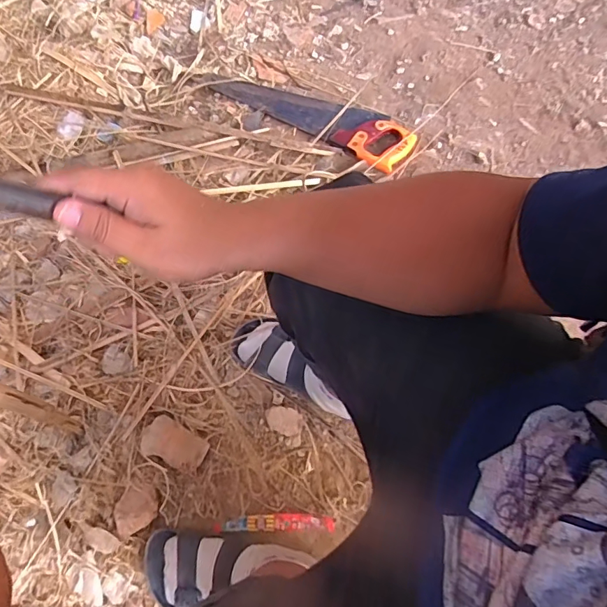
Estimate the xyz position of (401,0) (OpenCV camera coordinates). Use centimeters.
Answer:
(25.3, -81.1, 115.1)

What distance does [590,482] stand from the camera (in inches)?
11.77

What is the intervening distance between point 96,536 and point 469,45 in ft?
4.241

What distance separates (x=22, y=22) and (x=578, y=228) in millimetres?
1258

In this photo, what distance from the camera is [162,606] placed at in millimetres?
667

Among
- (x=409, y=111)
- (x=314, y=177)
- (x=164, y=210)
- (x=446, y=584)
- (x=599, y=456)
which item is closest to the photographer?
(x=164, y=210)

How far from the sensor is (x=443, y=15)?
114.1 centimetres

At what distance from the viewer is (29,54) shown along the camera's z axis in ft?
3.030

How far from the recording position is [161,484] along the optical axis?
708 mm

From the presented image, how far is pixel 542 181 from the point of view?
0.349 m

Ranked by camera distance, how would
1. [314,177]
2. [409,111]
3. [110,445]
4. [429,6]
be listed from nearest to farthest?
[110,445] → [314,177] → [409,111] → [429,6]

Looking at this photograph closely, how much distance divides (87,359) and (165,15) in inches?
35.90

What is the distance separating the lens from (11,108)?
86.5 centimetres

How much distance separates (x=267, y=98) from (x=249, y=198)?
269mm

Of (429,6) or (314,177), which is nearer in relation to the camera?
(314,177)

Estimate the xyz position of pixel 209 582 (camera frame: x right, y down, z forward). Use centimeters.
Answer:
(-13.9, 38.3, 65.6)

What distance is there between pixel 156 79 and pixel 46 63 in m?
0.260

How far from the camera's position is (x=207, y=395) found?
0.753m

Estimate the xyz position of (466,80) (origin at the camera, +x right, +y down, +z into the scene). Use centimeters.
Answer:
(36.7, -52.4, 105.1)

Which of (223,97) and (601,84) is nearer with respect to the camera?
(223,97)

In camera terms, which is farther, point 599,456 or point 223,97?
point 223,97

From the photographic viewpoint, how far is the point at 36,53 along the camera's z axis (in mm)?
922

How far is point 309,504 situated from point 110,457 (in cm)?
32.5
